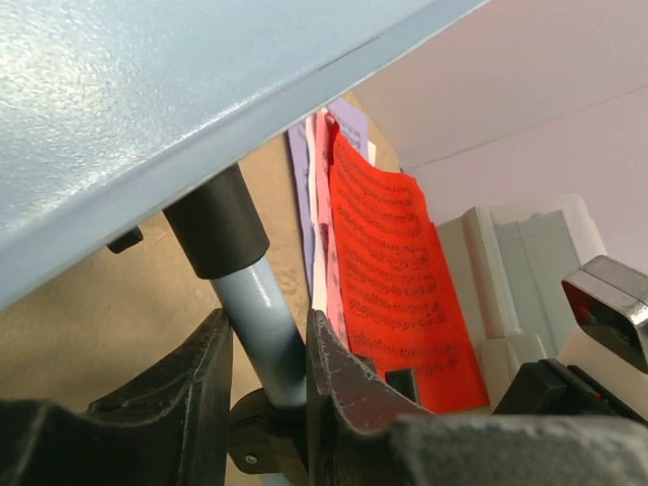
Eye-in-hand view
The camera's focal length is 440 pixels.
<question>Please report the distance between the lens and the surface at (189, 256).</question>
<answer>In this image, the depth of the surface at (189, 256) is roughly 4.7 in.</answer>
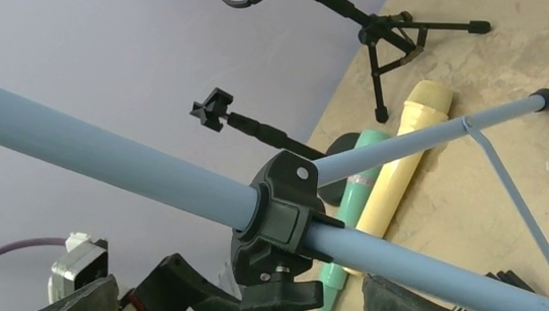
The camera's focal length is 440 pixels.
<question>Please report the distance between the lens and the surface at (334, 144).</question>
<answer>In this image, the depth of the surface at (334, 144) is roughly 26.0 in.</answer>
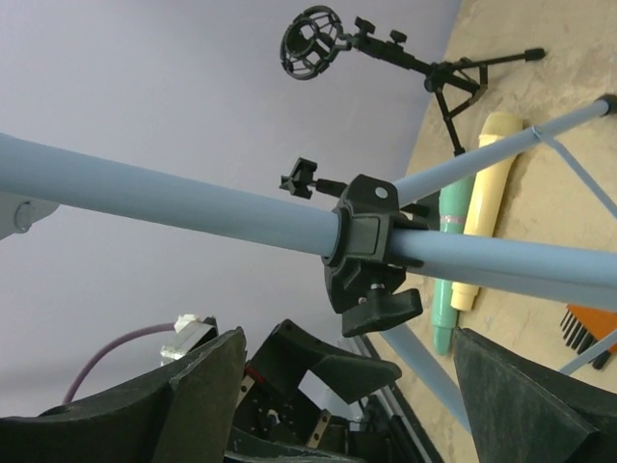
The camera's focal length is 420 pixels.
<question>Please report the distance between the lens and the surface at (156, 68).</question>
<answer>In this image, the depth of the surface at (156, 68) is roughly 26.2 in.</answer>
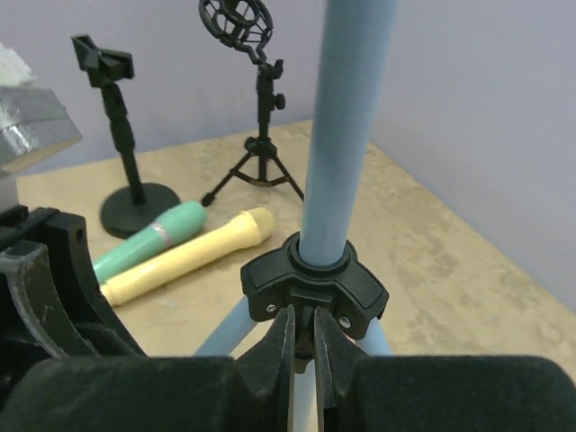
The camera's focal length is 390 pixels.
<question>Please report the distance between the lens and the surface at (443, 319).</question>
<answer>In this image, the depth of the surface at (443, 319) is roughly 18.3 in.</answer>
